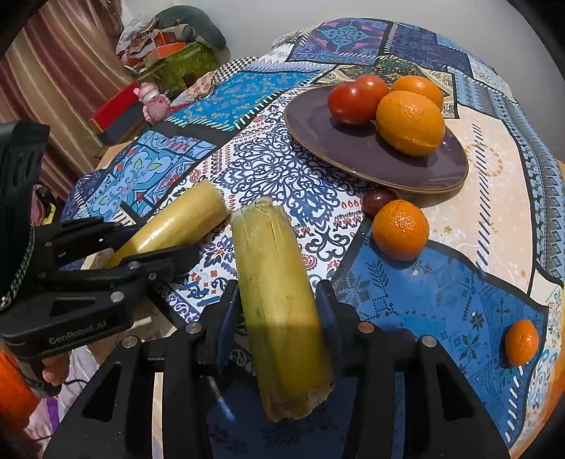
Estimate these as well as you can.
Query: Give me the depth of the surface at <335, 67>. (in centimetres)
Result: 32.2
Query: Is the surface at <147, 79> out past 40 cm from the camera?
Result: yes
Query: Which is the closer of the two, the surface at <238, 161> or the surface at <276, 274>?
Result: surface at <276, 274>
Query: What's the range from the camera to the surface at <177, 243> (centimetres)?
Result: 13.3
Query: How far does the camera sit from the surface at <209, 311> (centimetres)?
Result: 8.7
Query: Compute the norm of the vector from the surface at <147, 79> to the surface at <335, 67>. (in centimetres)
Result: 144.6
